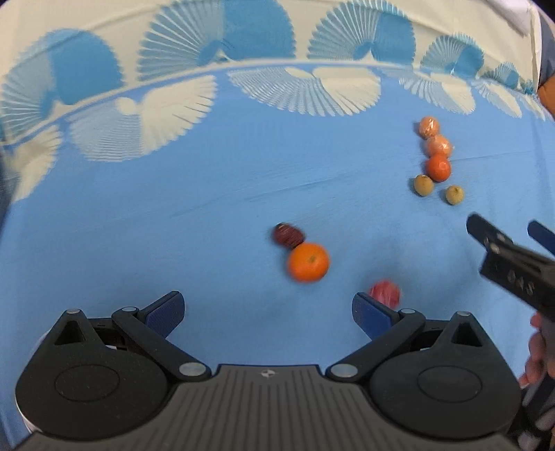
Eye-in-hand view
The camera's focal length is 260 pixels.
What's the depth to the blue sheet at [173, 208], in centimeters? 28.2 cm
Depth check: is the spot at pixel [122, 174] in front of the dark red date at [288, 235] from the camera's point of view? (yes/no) no
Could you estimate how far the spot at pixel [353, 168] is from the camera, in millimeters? 308 mm
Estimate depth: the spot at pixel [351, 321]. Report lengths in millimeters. 226 mm
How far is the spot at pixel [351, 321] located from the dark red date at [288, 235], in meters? 0.104 m
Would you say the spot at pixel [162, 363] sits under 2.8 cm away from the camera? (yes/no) no
